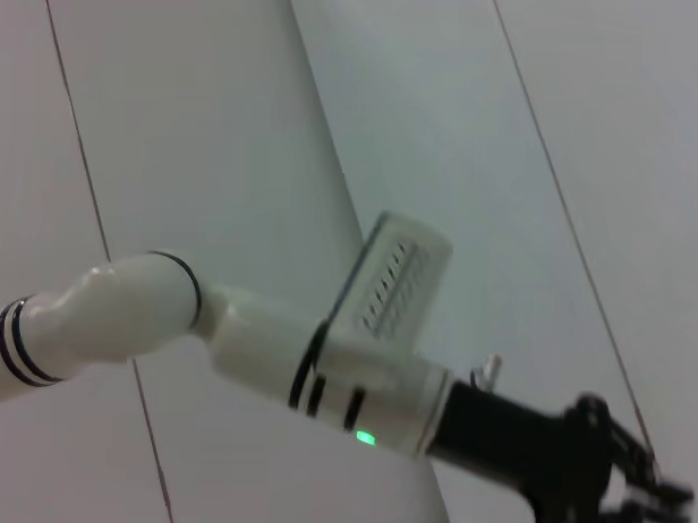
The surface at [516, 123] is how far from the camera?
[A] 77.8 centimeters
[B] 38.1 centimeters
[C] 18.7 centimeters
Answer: [A]
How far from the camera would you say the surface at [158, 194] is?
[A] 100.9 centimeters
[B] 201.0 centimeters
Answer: [A]
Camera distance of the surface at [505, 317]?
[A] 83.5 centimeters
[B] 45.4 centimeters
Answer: [A]
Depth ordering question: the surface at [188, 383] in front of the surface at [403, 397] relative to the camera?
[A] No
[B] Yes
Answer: [A]
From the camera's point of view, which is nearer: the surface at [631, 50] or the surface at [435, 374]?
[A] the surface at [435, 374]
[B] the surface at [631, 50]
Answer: [A]
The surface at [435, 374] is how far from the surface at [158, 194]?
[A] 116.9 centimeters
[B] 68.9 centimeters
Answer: [B]
